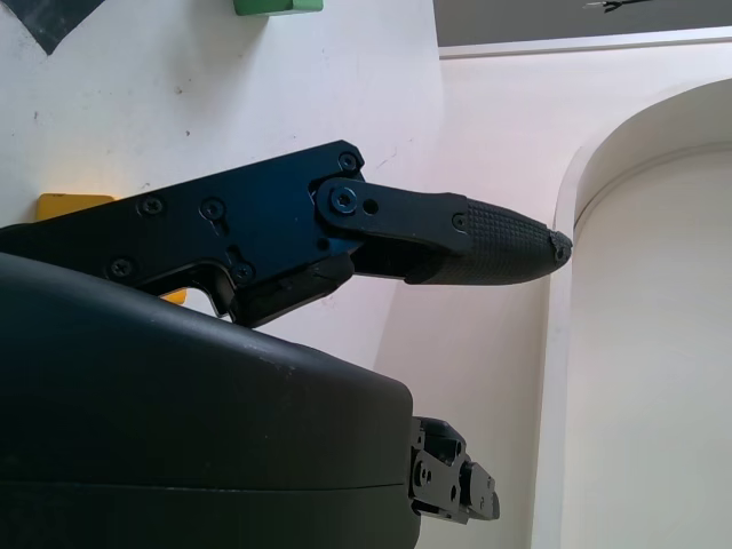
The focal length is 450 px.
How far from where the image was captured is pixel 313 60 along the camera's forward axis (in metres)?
0.38

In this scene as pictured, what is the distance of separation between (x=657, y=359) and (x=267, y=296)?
66.7 centimetres

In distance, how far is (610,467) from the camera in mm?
549

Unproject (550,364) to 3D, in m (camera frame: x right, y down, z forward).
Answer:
(0.200, 0.101, 0.511)

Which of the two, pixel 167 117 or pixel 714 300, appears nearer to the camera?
pixel 167 117

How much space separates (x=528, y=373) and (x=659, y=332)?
0.21 meters

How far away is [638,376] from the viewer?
0.60 m

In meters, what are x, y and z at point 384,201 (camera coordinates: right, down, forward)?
(0.002, -0.016, 0.095)

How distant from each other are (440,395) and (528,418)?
0.11 m

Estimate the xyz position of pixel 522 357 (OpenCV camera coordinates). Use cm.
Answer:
(19.6, 10.9, 60.1)

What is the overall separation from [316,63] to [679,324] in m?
0.59

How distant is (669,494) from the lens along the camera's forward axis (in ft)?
1.70

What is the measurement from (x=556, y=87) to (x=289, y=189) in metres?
0.89

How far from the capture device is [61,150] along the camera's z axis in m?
0.20

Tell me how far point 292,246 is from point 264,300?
0.01 meters

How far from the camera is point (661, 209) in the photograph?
0.74m

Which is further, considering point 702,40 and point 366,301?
point 702,40

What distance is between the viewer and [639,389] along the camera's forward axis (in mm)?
591

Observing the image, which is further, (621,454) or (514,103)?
(514,103)

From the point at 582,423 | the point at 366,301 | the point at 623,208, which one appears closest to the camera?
the point at 366,301

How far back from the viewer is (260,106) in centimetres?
32.2

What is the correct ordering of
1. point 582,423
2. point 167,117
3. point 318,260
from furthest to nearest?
point 582,423, point 167,117, point 318,260

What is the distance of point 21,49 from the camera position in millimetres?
180
